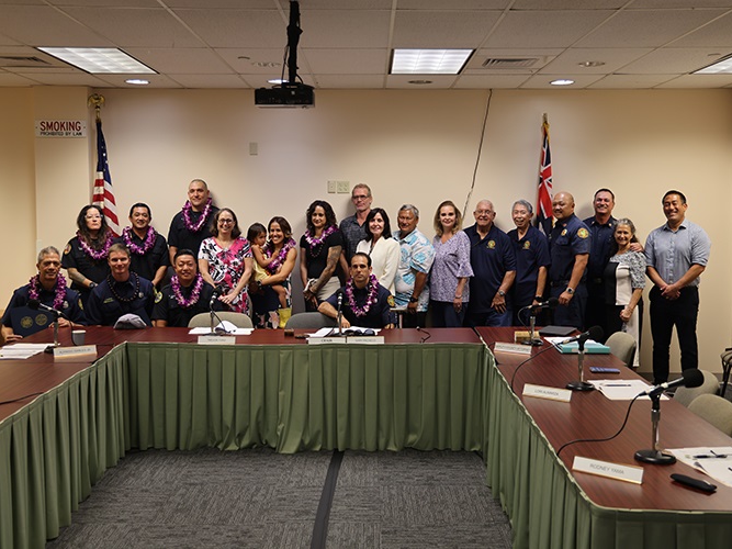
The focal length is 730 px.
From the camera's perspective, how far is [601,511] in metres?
2.14

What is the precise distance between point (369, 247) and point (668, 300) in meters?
2.67

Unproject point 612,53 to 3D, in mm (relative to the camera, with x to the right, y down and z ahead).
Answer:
(1873, -1677, 5564)

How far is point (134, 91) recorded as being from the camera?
732 centimetres

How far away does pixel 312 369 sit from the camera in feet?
15.0

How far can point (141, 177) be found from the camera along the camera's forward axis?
7408 mm

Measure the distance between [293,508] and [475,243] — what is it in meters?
3.47

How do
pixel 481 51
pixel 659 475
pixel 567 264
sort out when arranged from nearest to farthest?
pixel 659 475
pixel 481 51
pixel 567 264

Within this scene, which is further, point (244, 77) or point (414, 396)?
point (244, 77)

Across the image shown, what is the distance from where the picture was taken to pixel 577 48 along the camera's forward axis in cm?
538

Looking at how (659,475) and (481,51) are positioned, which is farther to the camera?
(481,51)

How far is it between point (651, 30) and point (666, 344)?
2907 millimetres

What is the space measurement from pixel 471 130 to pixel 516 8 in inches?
122

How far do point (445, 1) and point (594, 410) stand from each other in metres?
2.41

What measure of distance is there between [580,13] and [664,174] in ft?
11.3

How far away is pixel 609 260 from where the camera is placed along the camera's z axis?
6.54m

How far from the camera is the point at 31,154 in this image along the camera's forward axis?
7439mm

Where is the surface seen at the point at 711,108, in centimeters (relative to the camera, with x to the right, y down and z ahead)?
(343, -165, 727)

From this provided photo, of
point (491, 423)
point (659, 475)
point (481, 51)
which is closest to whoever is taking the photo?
point (659, 475)

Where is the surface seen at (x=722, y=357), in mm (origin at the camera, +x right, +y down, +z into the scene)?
(2779, 646, 5717)

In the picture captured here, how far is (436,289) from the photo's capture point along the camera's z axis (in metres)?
6.54

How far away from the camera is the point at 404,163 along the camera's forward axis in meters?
7.40
